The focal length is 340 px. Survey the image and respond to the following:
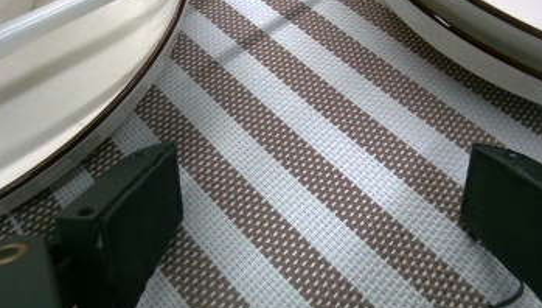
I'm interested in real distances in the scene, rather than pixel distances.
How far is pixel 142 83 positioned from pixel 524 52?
9.4cm

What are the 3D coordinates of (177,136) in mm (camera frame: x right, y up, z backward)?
(-30, 6, -112)

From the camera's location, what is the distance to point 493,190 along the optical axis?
72 mm

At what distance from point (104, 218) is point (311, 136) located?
68mm

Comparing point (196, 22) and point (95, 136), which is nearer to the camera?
point (95, 136)

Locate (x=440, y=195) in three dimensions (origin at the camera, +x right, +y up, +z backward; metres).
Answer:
(0.051, -0.012, -0.098)

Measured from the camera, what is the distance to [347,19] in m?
0.13

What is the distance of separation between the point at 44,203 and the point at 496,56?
132mm

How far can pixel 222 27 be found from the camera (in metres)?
0.13

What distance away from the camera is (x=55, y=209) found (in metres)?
0.10

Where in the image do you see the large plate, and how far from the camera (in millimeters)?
(505,41), 78 millimeters

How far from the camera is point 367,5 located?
134 mm

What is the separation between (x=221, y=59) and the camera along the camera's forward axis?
125 millimetres

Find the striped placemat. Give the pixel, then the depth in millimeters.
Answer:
(328, 111), 113 millimeters

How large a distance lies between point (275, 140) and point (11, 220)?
81 mm

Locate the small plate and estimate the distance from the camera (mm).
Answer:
[47, 125], 107 mm

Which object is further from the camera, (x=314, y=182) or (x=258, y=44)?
(x=258, y=44)

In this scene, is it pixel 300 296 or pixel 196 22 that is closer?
pixel 300 296

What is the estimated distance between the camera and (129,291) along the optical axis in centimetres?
6.4

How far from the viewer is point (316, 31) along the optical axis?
129 mm
